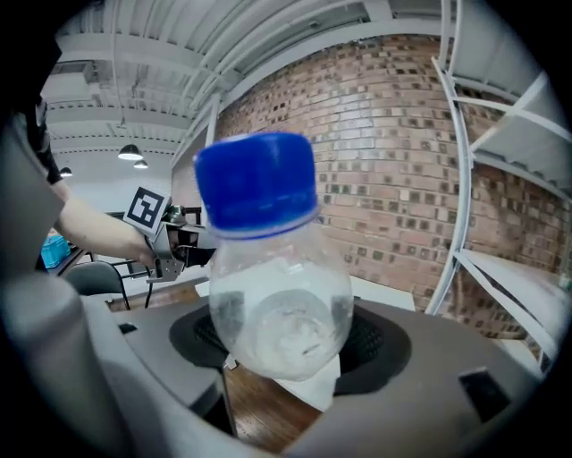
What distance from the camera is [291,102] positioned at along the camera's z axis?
79.1cm

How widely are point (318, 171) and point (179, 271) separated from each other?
2.556 feet

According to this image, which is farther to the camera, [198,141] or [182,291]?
[198,141]

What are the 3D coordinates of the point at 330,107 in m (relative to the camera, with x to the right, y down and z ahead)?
(0.270, -0.710, 0.634)

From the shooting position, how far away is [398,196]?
50.1cm

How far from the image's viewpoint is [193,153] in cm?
243.3

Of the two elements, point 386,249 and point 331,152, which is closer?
point 386,249

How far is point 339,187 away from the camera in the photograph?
68.0 cm

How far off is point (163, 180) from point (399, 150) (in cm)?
652.4

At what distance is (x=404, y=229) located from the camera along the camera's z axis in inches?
19.51

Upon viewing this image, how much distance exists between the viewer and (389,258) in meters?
0.547

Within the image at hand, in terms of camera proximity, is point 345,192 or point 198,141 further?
point 198,141

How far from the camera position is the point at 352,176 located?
627 mm

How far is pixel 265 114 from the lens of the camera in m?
0.966

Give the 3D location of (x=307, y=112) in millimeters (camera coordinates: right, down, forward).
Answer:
(144, -754, 732)

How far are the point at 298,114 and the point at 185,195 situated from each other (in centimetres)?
343.5

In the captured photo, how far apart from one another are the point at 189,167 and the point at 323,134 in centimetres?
323.4
